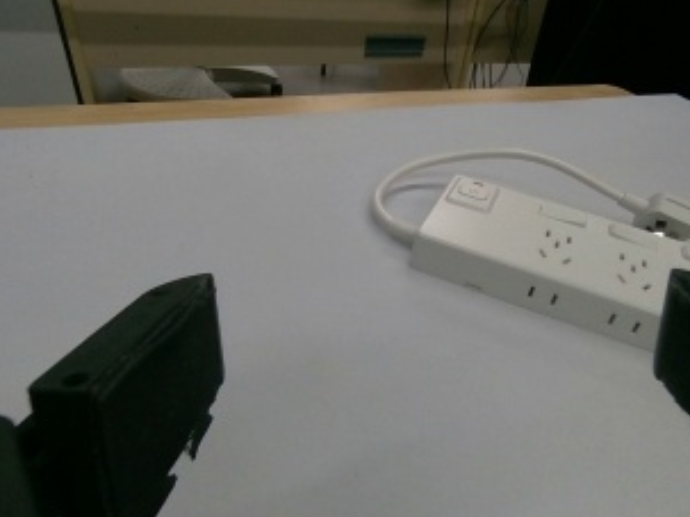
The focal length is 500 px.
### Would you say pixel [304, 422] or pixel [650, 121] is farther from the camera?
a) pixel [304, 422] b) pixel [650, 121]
b

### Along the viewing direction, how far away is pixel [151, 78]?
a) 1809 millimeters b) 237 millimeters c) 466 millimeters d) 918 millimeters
a

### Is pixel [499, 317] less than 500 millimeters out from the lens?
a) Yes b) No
a

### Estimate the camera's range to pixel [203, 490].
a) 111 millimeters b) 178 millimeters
b

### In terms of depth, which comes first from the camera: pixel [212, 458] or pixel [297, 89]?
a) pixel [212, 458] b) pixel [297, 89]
a

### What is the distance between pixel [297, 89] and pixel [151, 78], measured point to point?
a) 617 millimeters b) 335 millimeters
a

